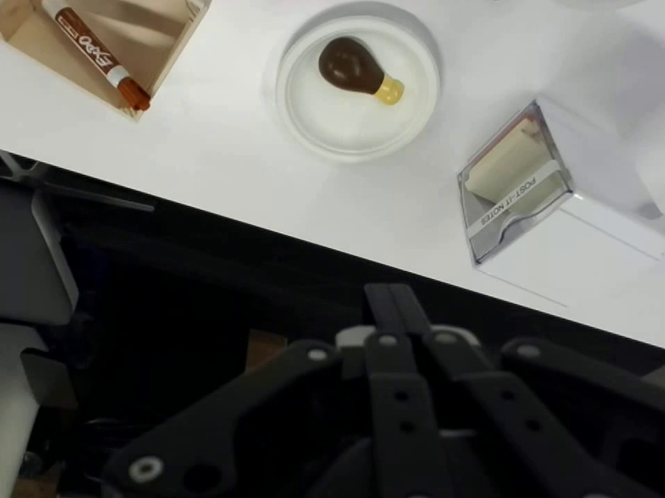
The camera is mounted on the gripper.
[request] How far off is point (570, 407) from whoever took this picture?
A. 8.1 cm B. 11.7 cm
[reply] B
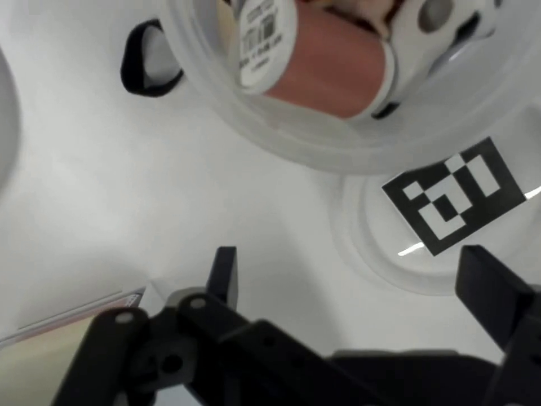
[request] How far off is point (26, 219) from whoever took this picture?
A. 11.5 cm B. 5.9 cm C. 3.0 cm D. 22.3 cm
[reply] D
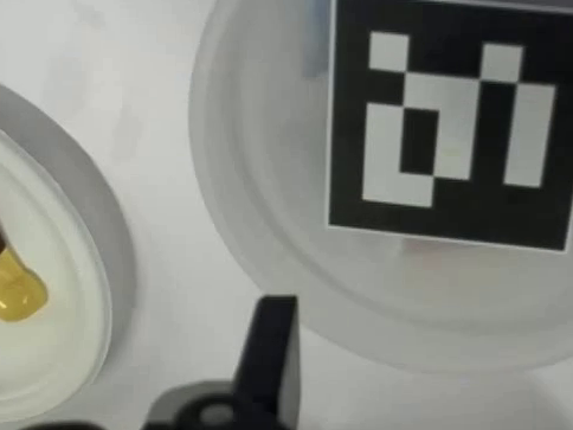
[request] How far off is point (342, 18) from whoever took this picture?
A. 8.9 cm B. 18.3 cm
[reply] B
